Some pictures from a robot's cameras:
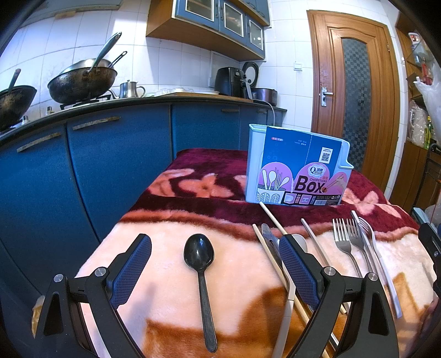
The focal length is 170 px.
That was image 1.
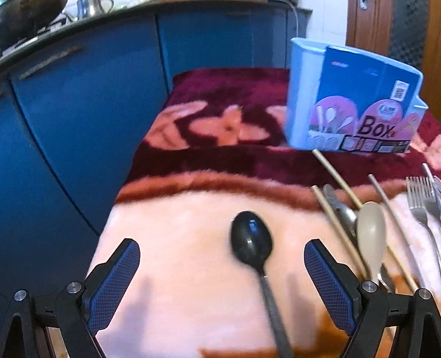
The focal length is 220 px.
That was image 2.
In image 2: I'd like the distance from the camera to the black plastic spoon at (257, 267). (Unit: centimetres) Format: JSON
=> {"result_cm": 13}
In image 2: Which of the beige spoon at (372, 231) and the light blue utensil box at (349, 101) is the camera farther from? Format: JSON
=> {"result": "light blue utensil box"}
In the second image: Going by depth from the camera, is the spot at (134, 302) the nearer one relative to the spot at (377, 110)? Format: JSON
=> {"result": true}
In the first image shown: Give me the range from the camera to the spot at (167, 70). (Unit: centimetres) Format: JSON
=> {"result_cm": 95}
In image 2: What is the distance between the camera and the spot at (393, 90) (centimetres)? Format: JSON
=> {"result_cm": 16}
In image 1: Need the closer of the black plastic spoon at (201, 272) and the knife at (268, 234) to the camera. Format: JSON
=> {"result": "black plastic spoon"}
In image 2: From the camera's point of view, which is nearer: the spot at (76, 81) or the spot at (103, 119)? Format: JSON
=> {"result": "spot at (76, 81)"}
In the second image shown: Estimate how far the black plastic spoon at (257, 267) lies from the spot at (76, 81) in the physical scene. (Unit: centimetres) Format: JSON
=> {"result_cm": 47}
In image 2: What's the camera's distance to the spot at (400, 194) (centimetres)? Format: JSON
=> {"result_cm": 17}
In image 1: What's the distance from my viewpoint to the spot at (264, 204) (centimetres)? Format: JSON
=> {"result_cm": 26}
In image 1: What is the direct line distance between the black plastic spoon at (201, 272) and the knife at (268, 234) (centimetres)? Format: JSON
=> {"result_cm": 9}
